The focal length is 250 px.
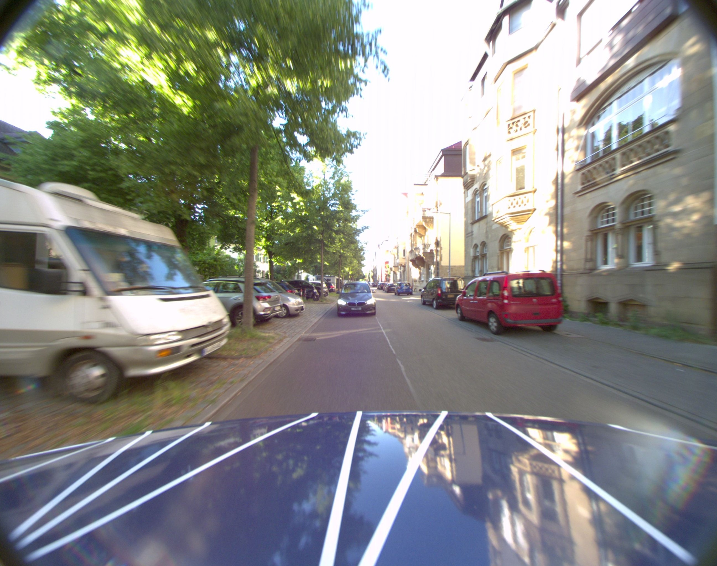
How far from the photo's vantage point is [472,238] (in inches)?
666

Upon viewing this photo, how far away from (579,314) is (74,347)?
12.4 m

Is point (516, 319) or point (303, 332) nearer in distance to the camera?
point (516, 319)

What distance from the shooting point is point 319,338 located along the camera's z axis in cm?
785

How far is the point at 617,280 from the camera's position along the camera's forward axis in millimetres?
7428

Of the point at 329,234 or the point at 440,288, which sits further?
the point at 329,234

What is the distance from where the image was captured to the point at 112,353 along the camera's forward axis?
9.30 ft

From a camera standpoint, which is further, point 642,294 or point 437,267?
point 437,267

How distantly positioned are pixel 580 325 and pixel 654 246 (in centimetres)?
297

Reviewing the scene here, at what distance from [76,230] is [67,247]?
231 mm

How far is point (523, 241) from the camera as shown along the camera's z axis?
11617mm

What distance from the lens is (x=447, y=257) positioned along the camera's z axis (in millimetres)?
24629

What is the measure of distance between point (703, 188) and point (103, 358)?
1136 centimetres

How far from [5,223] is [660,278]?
12.0 meters

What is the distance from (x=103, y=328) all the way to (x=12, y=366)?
0.97 meters

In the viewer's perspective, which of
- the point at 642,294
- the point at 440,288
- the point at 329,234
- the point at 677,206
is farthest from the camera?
the point at 329,234

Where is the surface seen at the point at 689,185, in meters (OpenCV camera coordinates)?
(7.71, -2.34, 5.89)

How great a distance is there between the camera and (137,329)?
301 centimetres

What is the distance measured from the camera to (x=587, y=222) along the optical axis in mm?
8568

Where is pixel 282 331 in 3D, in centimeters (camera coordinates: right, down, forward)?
(-264, 154, 854)

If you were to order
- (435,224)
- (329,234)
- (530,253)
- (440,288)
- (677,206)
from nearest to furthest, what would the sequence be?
(677,206) → (530,253) → (440,288) → (329,234) → (435,224)

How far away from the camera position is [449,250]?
20.5 m

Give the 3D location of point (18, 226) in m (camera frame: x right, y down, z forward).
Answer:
(-3.70, -0.64, 2.73)
